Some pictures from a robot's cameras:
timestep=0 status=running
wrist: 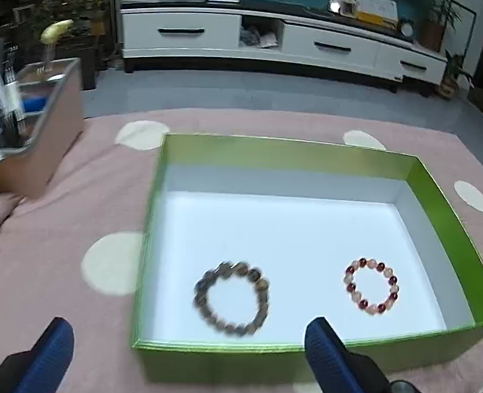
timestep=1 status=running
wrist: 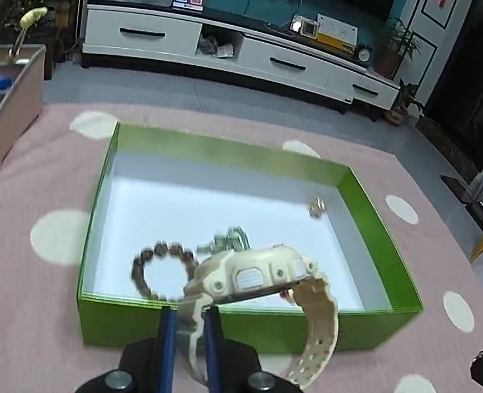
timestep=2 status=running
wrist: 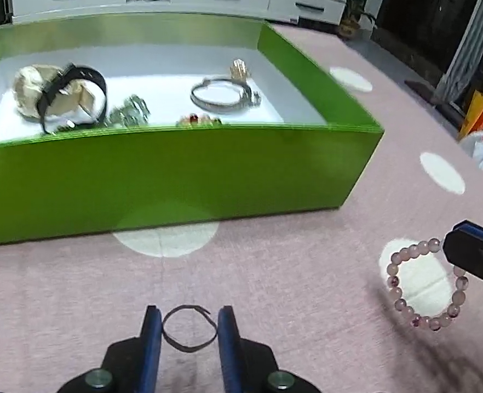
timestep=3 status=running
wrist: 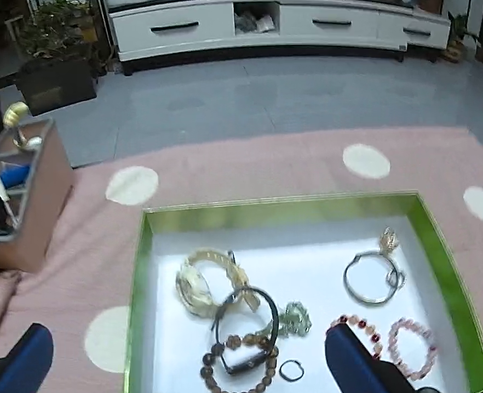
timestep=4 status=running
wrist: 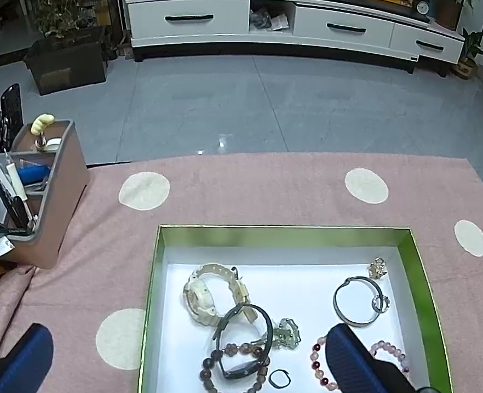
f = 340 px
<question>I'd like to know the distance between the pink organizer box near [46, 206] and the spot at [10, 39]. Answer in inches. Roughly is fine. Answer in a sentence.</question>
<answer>From the pink organizer box near [46, 206] to the spot at [10, 39] it is 111 inches.</answer>
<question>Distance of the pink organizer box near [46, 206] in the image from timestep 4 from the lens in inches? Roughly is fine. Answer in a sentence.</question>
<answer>Measured from the camera, the pink organizer box near [46, 206] in the image from timestep 4 is 13 inches away.</answer>
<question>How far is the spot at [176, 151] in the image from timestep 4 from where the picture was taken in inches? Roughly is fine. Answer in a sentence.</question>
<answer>The estimated depth of the spot at [176, 151] in the image from timestep 4 from the camera is 46 inches.</answer>
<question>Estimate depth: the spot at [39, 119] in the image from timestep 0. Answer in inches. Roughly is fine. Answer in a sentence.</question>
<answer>In camera coordinates, the spot at [39, 119] in the image from timestep 0 has a depth of 12 inches.</answer>
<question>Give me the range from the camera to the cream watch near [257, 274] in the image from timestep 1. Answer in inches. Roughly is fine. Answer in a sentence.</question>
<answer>The range from the camera to the cream watch near [257, 274] in the image from timestep 1 is 4 inches.</answer>
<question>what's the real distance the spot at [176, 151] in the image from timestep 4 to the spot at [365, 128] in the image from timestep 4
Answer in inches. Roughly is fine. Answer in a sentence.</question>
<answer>The actual distance between the spot at [176, 151] in the image from timestep 4 and the spot at [365, 128] in the image from timestep 4 is close to 32 inches.</answer>
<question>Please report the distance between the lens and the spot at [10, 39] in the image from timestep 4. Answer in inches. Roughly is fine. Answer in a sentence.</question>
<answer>Relative to the camera, the spot at [10, 39] in the image from timestep 4 sits at a depth of 84 inches.</answer>
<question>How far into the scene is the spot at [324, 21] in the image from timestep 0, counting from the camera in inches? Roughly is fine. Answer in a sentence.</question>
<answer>The spot at [324, 21] in the image from timestep 0 has a depth from the camera of 64 inches.</answer>
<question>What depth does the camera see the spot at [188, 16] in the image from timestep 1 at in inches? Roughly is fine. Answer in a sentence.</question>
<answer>Judging by eye, the spot at [188, 16] in the image from timestep 1 is 61 inches from the camera.</answer>
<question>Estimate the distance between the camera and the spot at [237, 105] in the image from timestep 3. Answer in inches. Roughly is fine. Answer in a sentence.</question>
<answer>The z-distance from the camera to the spot at [237, 105] in the image from timestep 3 is 55 inches.</answer>
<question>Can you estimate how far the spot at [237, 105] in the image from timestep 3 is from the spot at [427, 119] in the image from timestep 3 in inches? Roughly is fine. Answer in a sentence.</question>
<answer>The 3D distance between the spot at [427, 119] in the image from timestep 3 and the spot at [237, 105] in the image from timestep 3 comes to 36 inches.</answer>
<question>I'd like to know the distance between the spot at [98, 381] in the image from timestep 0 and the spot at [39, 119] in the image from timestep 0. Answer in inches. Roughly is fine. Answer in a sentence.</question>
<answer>Between the spot at [98, 381] in the image from timestep 0 and the spot at [39, 119] in the image from timestep 0, the distance is 11 inches.</answer>
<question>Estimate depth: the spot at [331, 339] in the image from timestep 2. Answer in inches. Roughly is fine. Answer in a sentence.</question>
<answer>The estimated depth of the spot at [331, 339] in the image from timestep 2 from the camera is 7 inches.</answer>
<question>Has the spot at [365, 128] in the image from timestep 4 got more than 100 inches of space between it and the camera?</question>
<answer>No</answer>
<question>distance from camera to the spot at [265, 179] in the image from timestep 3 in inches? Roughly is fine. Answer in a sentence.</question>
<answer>The distance between the camera and the spot at [265, 179] in the image from timestep 3 comes out to 17 inches.</answer>
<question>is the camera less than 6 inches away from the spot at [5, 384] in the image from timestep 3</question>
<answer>Yes</answer>
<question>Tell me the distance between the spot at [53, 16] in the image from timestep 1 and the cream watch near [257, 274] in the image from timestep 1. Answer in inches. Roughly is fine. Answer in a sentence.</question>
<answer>From the spot at [53, 16] in the image from timestep 1 to the cream watch near [257, 274] in the image from timestep 1 it is 77 inches.</answer>
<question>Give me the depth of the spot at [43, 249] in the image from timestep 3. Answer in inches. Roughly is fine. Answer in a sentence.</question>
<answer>From where the picture was taken, the spot at [43, 249] in the image from timestep 3 is about 13 inches away.</answer>
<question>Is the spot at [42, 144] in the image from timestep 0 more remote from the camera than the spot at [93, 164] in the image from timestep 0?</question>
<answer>No</answer>
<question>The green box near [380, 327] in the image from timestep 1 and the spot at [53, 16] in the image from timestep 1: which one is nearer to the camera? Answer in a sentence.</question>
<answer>Of the green box near [380, 327] in the image from timestep 1 and the spot at [53, 16] in the image from timestep 1, the lower depth value goes to the green box near [380, 327] in the image from timestep 1.</answer>
